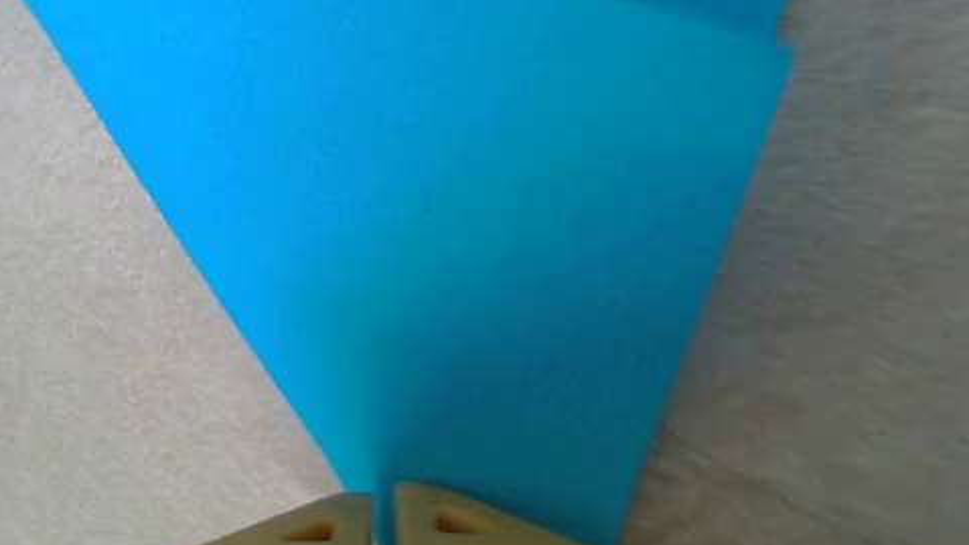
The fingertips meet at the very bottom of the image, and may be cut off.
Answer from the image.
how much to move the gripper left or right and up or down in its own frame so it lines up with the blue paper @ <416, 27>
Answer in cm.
right: 0.2 cm and up: 5.6 cm
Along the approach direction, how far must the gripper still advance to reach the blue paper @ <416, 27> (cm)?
0.7 cm
